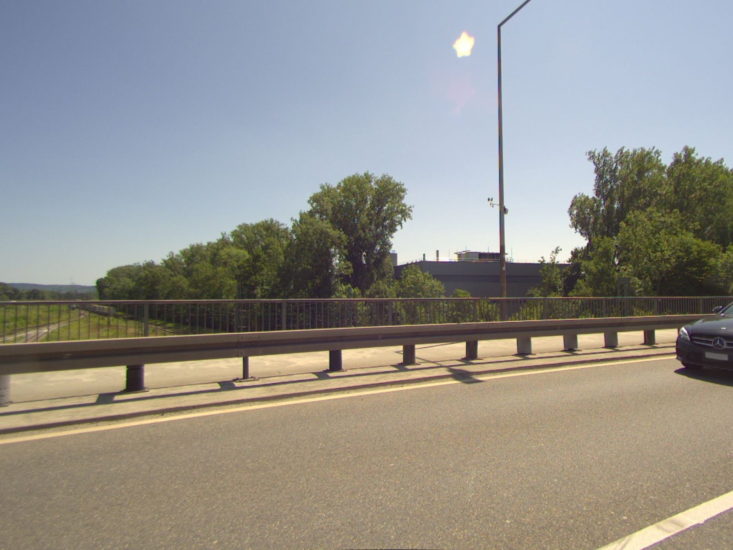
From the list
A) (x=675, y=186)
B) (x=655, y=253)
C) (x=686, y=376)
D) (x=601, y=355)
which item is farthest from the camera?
(x=675, y=186)

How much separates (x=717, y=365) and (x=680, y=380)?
6.35 ft

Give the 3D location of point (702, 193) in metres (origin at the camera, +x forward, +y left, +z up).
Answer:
(68.84, -53.83, 12.53)

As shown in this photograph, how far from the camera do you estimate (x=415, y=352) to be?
862 cm

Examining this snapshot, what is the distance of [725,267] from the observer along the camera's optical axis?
51681 mm

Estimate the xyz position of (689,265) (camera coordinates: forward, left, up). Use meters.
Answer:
(50.70, -38.07, 1.10)

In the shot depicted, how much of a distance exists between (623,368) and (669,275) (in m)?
55.8

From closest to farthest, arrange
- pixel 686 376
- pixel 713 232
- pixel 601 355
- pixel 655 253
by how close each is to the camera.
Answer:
pixel 686 376 → pixel 601 355 → pixel 655 253 → pixel 713 232

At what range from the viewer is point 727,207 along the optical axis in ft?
213

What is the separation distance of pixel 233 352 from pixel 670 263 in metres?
61.1

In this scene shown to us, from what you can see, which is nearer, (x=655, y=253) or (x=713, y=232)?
(x=655, y=253)

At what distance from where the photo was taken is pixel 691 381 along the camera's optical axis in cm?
650

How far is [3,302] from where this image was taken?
7.27 m

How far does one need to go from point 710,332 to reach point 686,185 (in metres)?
74.6

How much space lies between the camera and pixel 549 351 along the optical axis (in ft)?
28.5

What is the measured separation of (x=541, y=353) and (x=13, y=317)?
8.97 m

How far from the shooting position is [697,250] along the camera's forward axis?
53.9 metres

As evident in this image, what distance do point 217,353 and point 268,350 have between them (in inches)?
25.3

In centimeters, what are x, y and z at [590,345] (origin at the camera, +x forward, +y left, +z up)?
(955, -492, -148)

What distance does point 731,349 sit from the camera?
7048 millimetres

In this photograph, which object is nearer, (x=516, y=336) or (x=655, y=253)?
(x=516, y=336)

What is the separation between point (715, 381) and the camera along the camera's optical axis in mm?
6531

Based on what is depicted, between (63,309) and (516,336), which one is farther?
(516,336)
